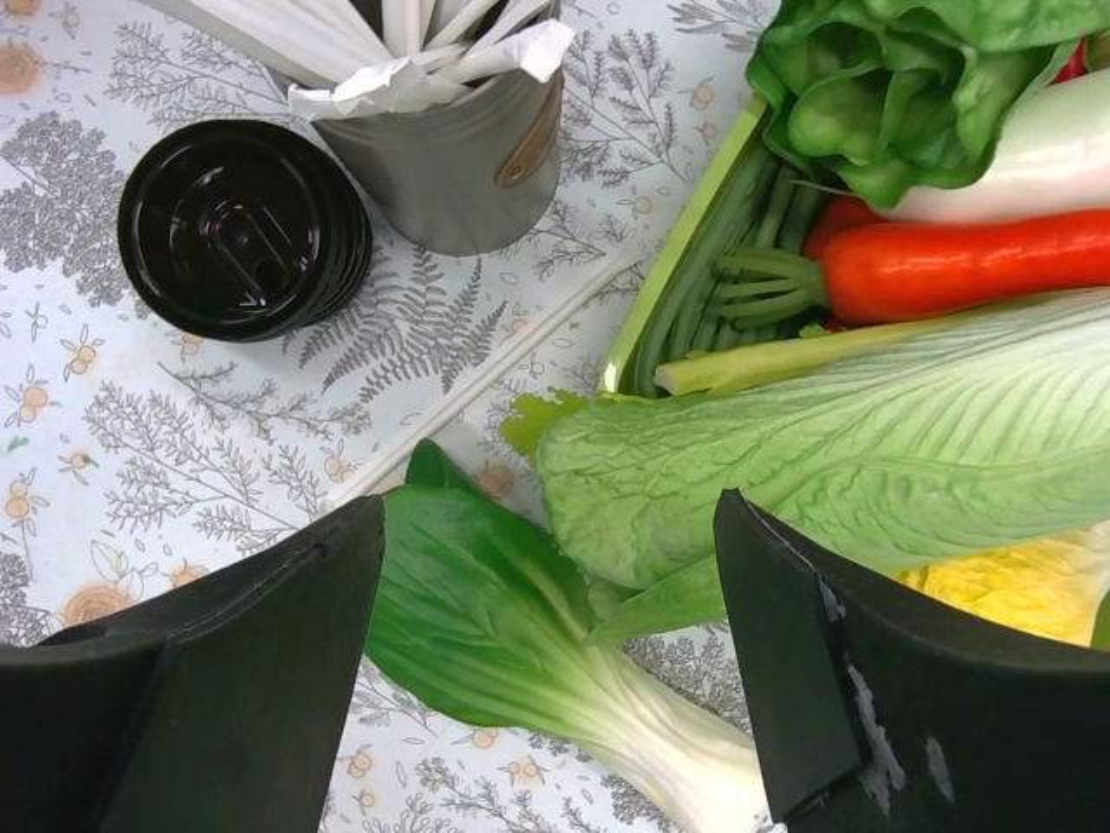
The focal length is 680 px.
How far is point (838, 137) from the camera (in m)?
0.27
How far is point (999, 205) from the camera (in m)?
0.25
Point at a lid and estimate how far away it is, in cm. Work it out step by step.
Position in the image: (229, 207)
Edges: (167, 321), (304, 139)
Size in the image = √((304 - 167)² + (321 - 139)²) = 228 px
Real size ≈ 9.4 cm
Depth = focal length · real size / size in the image = 680 · 9.4 / 228 = 28.0 cm
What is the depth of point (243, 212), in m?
0.29
